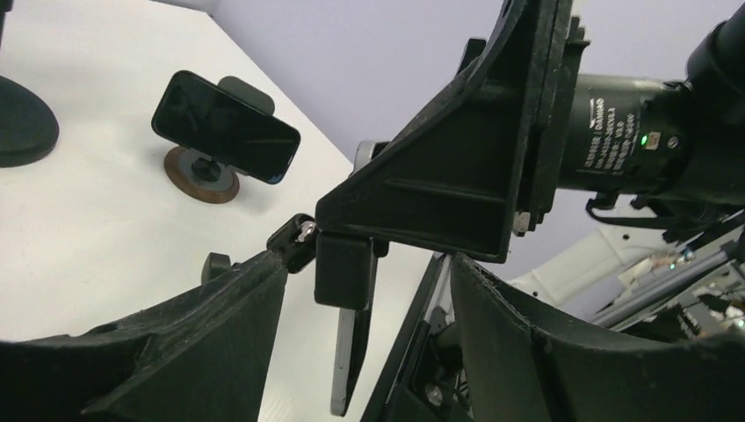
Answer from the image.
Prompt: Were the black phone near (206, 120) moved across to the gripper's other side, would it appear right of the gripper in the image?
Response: yes

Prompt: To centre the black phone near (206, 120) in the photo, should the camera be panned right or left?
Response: left

